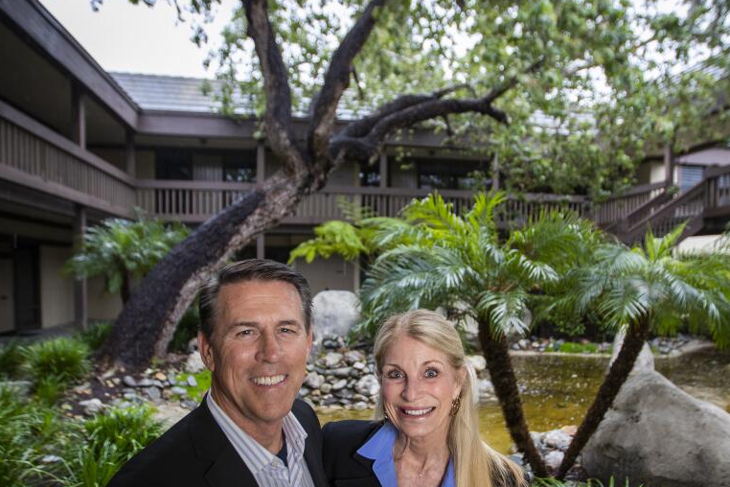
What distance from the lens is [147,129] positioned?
1506 centimetres

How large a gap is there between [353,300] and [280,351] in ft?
33.8

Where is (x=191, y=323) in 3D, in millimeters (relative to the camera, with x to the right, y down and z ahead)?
(-3179, 1504, 10206)

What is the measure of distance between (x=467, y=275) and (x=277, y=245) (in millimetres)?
13478

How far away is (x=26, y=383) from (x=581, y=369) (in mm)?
8839

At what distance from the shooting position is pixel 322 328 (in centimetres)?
1106

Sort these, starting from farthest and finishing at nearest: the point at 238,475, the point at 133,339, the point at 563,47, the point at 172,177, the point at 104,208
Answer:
the point at 172,177, the point at 104,208, the point at 133,339, the point at 563,47, the point at 238,475

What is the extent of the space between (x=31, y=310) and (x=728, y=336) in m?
16.9

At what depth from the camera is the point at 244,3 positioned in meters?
8.48

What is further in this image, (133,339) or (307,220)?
(307,220)

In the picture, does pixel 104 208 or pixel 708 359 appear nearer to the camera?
pixel 708 359

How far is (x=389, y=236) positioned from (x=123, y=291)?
829cm

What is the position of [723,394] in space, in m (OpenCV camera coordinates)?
(5.60, 2.35, 7.96)

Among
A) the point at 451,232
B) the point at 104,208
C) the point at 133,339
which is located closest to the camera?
the point at 451,232

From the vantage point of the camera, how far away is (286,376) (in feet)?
4.82

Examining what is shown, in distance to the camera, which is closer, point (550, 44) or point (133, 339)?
point (550, 44)

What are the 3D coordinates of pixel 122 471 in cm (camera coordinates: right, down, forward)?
(-55, 52, 124)

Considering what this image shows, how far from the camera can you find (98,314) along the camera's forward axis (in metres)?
16.8

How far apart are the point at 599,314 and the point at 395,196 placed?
11.9 m

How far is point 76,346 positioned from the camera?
8.32 m

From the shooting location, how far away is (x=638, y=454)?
4.11 metres

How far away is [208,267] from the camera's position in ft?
29.6

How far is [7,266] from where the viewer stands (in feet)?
48.6
